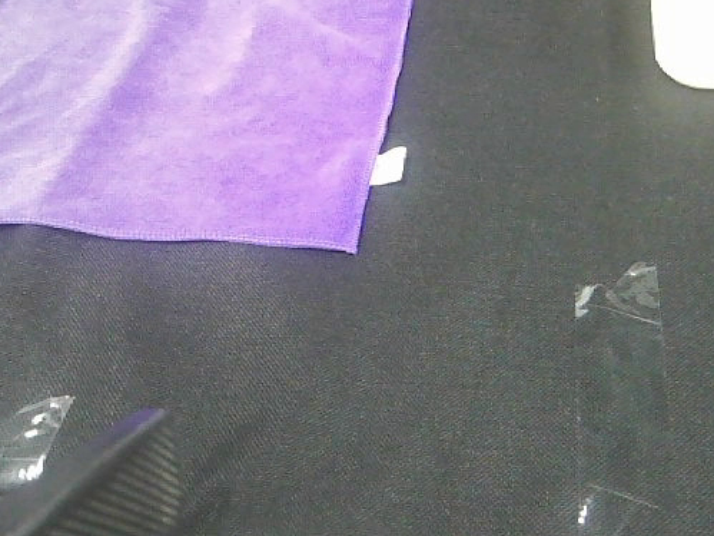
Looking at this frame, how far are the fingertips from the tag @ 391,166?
It measures 0.332 m.

